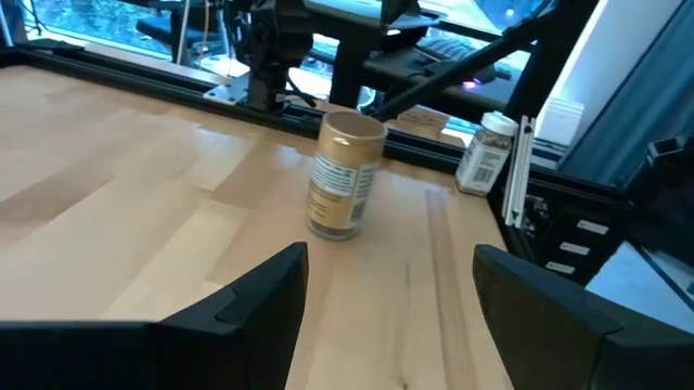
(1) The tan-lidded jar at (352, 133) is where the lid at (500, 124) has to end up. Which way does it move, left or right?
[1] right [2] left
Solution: [2]
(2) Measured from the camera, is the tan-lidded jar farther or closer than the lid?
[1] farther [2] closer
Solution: [2]
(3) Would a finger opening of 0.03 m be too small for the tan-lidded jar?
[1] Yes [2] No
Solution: [1]
